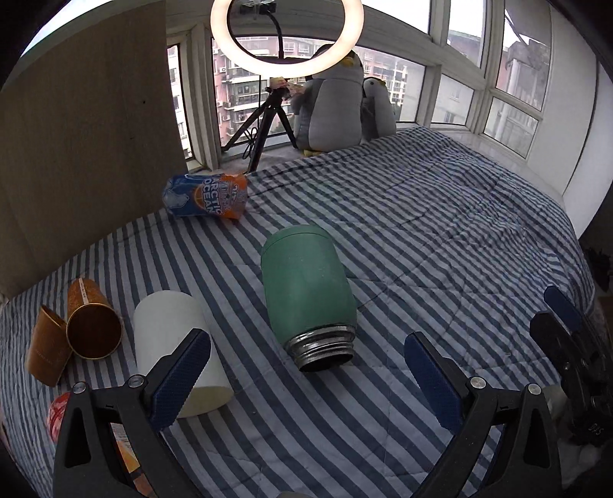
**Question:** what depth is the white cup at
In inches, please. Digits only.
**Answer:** 6

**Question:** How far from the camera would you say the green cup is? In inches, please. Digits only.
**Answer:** 7

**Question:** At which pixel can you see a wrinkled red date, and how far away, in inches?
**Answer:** can't see any wrinkled red date

